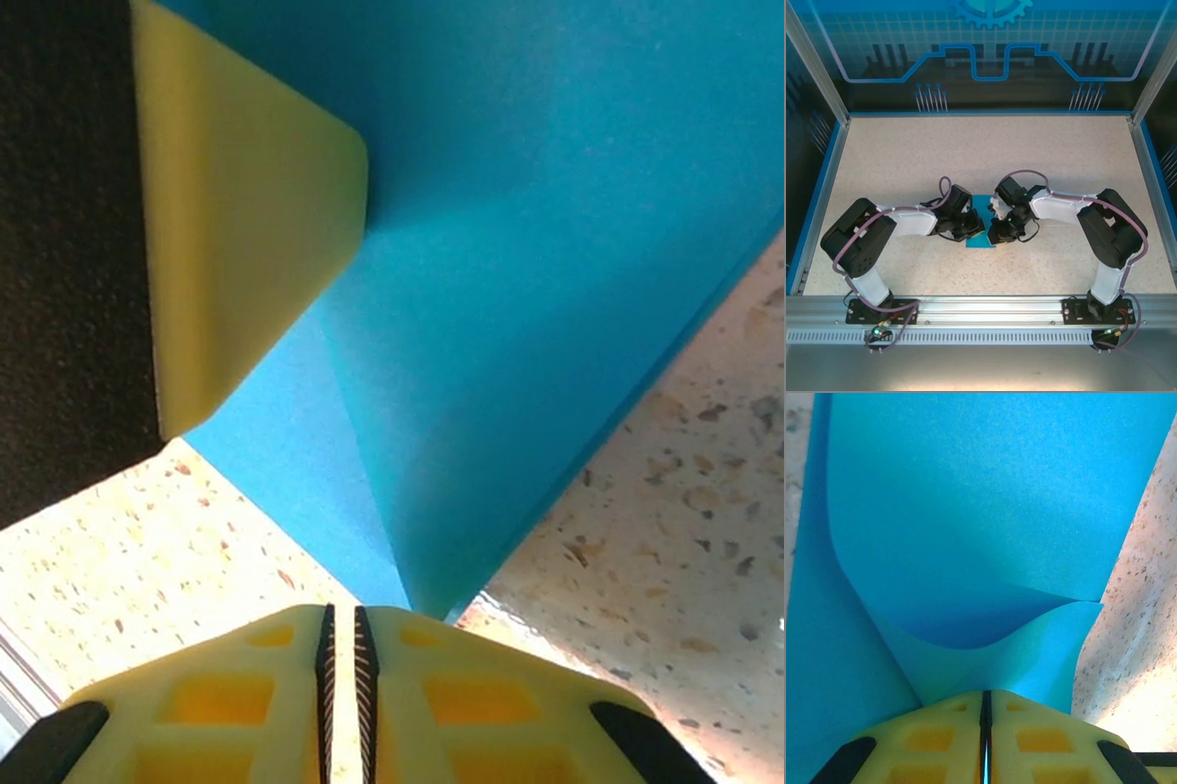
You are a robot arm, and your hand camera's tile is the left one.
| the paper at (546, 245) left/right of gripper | right |
